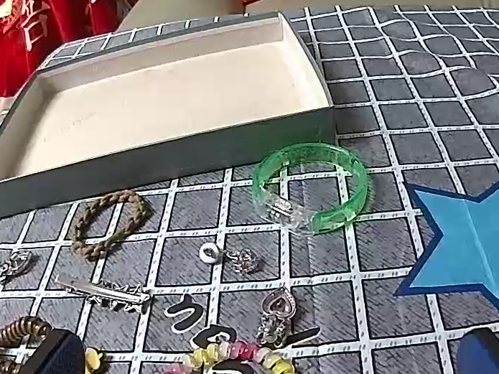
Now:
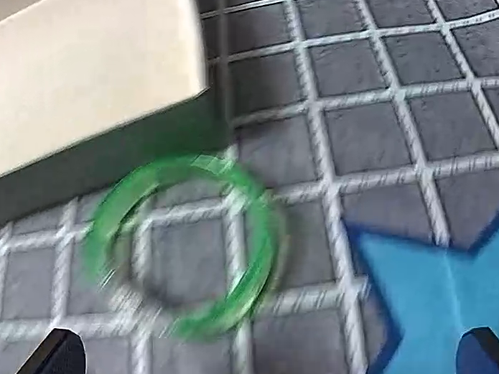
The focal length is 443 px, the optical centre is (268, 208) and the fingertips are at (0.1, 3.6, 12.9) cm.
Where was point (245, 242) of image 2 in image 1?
[350, 189]
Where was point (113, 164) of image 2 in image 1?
[259, 148]
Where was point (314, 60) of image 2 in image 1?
[383, 111]
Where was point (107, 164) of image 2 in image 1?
[255, 148]
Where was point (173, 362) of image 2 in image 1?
[305, 245]
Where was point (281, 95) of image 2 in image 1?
[365, 126]
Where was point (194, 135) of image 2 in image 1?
[318, 136]
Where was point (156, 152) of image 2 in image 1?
[292, 143]
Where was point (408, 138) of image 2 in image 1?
[440, 150]
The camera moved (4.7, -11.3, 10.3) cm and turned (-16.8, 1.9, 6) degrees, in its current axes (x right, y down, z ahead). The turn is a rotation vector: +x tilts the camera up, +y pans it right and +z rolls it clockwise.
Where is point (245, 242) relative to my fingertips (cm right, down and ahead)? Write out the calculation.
In image 1: (350, 189)
Lens distortion: small
Without the rotation = (350, 189) rotated by (16.8, -1.9, -6) degrees = (330, 46)
Shift in y = 46 - 242 = -196 px
Pixels from centre = 46 - 208 = -162 px
Depth = (focal length × move down - pixels from centre × move ahead) / shift = (443 × (-11.3) - (-162) × 10.3) / (-196) = (-5005.9 - (-1668.6)) / (-196) = -3337.3 / (-196) = 17.0 cm
Right of the camera = (x - centre x) × depth / focal length = (245 - 268) × 17.0 / 443 = -0.9 cm
Down from the camera = (y - centre y) × depth / focal length = (242 - 208) × 17.0 / 443 = 1.3 cm
From the fingertips = (right, down, depth) - fingertips = (-0.9, 1.3, 17.0) - (0.1, 3.6, 12.9) = (-1.0, -2.3, 4.1) cm
Is that point where the fingertips would close? no
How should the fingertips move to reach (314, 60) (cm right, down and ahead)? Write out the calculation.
In image 1: (383, 111)
Lens distortion: small
Without the rotation = (383, 111) rotated by (16.8, -1.9, -6) degrees = (361, -50)
Shift in y = -50 - 60 = -110 px
Pixels from centre = -50 - 208 = -258 px
Depth = (focal length × move down - pixels from centre × move ahead) / shift = (443 × (-11.3) - (-258) × 10.3) / (-110) = (-5005.9 - (-2657.4)) / (-110) = -2348.5 / (-110) = 21.4 cm
Right of the camera ≈ 2.3 cm
Down from the camera ≈ -7.5 cm
From the fingertips = (right, down, depth) - fingertips = (2.3, -7.5, 21.4) - (0.1, 3.6, 12.9) = (2.2, -11.1, 8.5) cm
Is that point where the fingertips would close? no
